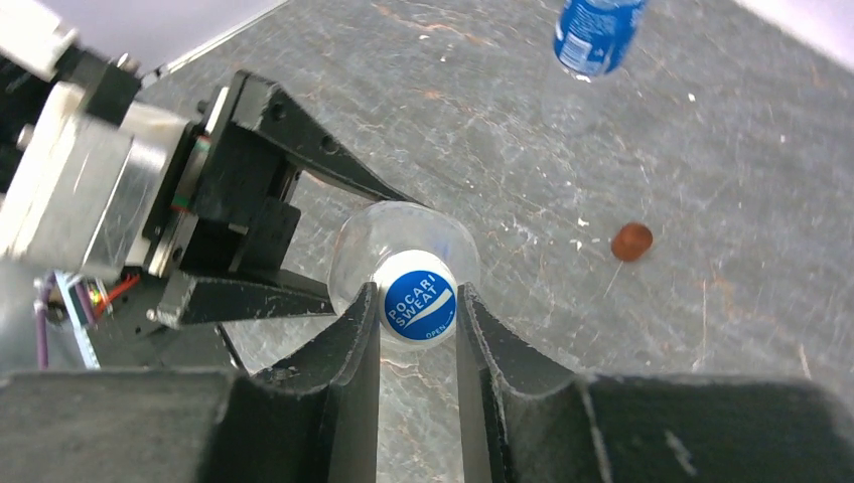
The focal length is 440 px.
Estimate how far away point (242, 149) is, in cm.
18.1
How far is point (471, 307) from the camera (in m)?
0.12
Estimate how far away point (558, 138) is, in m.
0.48
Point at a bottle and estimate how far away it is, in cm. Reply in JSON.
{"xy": [597, 22], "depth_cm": 33.7}
